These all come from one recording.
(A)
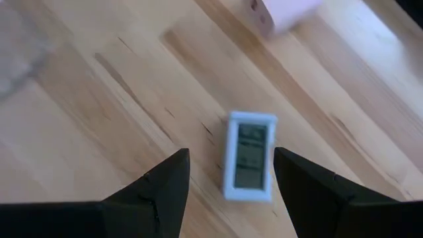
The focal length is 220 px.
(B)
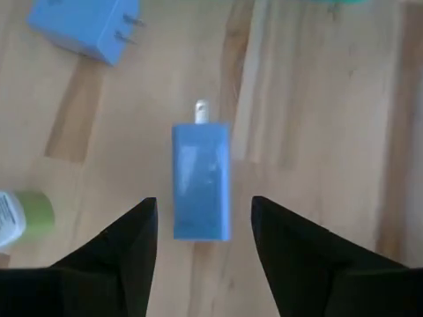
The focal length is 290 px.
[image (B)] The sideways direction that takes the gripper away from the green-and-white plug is right.
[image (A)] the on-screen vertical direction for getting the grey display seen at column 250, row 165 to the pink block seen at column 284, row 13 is up
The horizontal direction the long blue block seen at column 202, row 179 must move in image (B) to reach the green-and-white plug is left.
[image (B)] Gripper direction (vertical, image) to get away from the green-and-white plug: up.
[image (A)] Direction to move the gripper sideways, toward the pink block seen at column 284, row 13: right.
